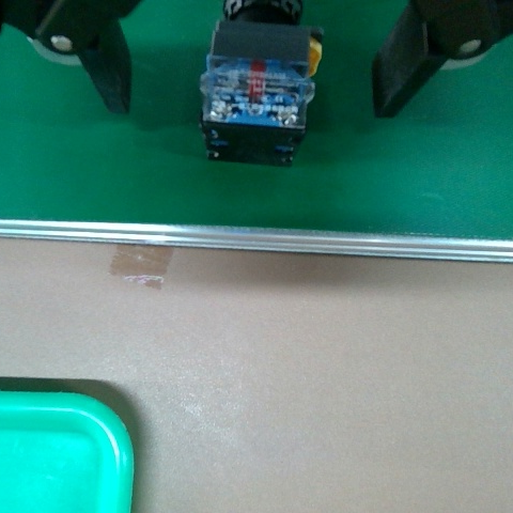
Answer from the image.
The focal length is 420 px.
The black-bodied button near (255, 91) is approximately 4 cm in width.
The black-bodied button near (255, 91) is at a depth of 13 cm.
